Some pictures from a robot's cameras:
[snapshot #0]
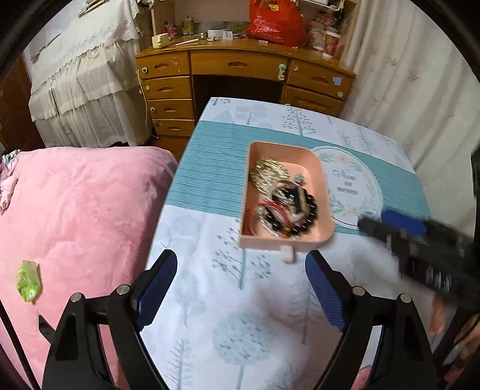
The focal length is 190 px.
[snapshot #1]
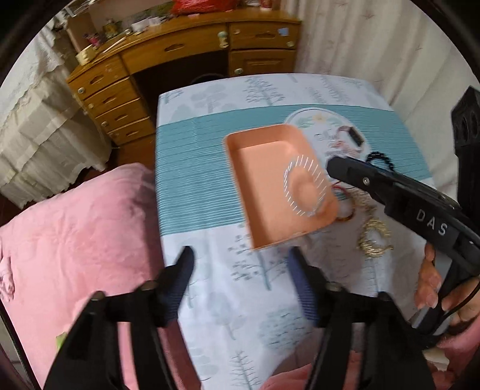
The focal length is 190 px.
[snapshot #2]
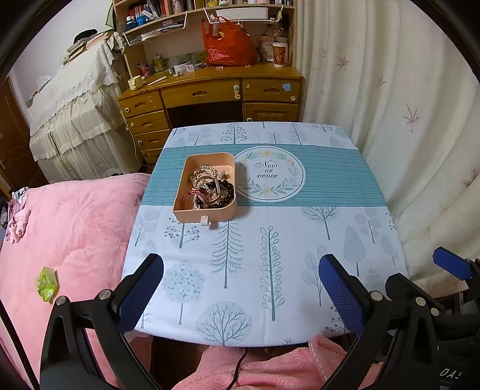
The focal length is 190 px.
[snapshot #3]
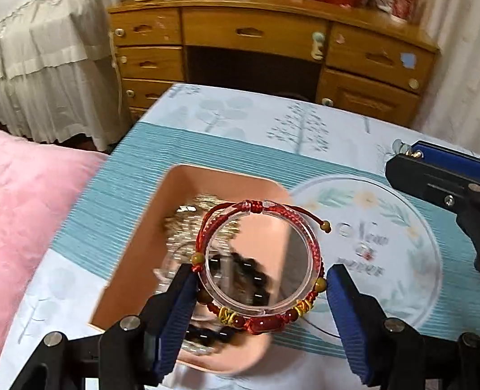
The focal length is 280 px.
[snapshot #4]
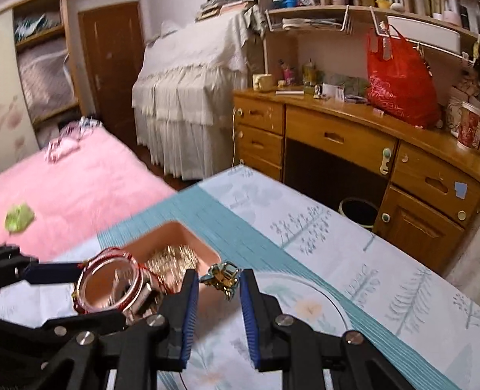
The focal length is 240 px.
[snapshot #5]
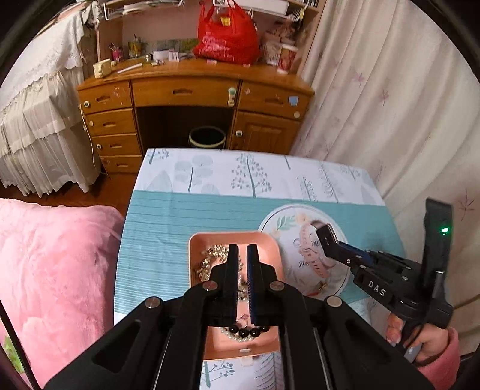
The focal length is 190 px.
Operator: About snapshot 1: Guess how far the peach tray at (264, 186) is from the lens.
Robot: The camera's distance to the peach tray at (264, 186) comes out to 0.291 metres.
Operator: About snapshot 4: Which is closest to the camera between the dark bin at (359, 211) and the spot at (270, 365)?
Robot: Comparing the dark bin at (359, 211) with the spot at (270, 365), the nearer to the camera is the spot at (270, 365).
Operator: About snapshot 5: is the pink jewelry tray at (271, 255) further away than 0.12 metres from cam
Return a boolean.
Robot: true
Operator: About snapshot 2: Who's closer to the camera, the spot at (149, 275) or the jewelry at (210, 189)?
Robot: Comparing the spot at (149, 275) and the jewelry at (210, 189), the smaller distance from the camera belongs to the spot at (149, 275).
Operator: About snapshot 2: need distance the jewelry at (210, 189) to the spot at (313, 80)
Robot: The jewelry at (210, 189) and the spot at (313, 80) are 0.760 metres apart.
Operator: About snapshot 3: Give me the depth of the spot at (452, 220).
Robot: Looking through the camera, the spot at (452, 220) is about 0.279 metres away.
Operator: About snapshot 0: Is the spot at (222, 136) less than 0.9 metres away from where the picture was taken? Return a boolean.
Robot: true
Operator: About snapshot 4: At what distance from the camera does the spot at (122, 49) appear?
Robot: The picture puts the spot at (122, 49) at a depth of 2.524 metres.
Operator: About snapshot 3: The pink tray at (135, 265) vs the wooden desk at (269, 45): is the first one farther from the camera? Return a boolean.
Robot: false
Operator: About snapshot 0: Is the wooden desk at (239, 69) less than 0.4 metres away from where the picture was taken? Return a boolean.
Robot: false
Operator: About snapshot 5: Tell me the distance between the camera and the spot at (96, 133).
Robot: The spot at (96, 133) sits 0.750 metres from the camera.
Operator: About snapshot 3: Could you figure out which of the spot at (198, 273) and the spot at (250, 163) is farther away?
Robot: Looking at the spot at (198, 273) and the spot at (250, 163), the one further back is the spot at (250, 163).
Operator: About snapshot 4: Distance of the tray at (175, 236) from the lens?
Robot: The tray at (175, 236) has a depth from the camera of 0.330 metres.
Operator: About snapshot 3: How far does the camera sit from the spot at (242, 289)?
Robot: The spot at (242, 289) has a depth from the camera of 0.221 metres.
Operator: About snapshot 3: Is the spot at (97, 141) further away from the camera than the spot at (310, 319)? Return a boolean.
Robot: true
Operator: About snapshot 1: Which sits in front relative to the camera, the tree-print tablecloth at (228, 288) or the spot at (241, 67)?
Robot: Between the tree-print tablecloth at (228, 288) and the spot at (241, 67), the one more in the foreground is the tree-print tablecloth at (228, 288).
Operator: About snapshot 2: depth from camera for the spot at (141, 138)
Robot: In camera coordinates, the spot at (141, 138) has a depth of 1.178 metres.
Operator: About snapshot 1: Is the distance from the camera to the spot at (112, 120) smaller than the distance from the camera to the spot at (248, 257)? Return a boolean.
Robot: false
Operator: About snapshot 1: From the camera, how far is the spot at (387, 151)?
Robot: The depth of the spot at (387, 151) is 0.318 metres.
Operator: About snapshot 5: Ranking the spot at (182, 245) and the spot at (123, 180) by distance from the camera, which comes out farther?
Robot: Between the spot at (182, 245) and the spot at (123, 180), the object deeper in the scene is the spot at (123, 180).
